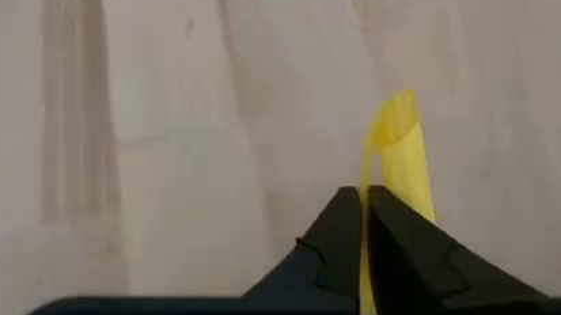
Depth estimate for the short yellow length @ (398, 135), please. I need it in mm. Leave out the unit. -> 148
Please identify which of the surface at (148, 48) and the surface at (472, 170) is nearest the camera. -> surface at (472, 170)
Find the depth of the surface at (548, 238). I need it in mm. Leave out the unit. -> 135
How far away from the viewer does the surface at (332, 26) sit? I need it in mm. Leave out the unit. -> 163
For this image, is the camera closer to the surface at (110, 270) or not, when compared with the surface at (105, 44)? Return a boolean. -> true
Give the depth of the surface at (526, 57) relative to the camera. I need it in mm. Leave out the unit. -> 151
